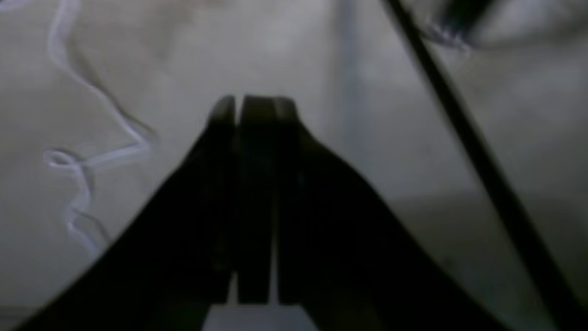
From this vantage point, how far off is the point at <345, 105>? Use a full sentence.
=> In camera coordinates, the point at <345, 105> has a depth of 35.6 centimetres.
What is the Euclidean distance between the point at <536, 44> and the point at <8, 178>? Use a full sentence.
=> The distance of the point at <536, 44> from the point at <8, 178> is about 40.3 centimetres.
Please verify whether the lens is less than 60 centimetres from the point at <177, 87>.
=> Yes
